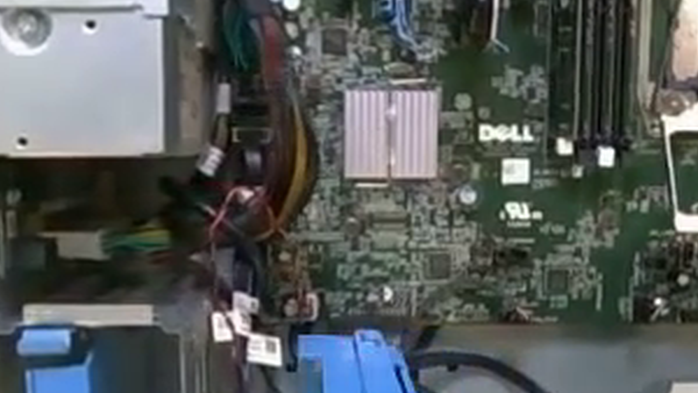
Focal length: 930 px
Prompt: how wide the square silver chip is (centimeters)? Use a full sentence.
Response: To grasp the square silver chip, the gripper must open about 4.5 cm.

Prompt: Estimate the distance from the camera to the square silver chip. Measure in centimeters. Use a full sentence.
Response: In this image, the depth of the square silver chip is roughly 44.2 cm.

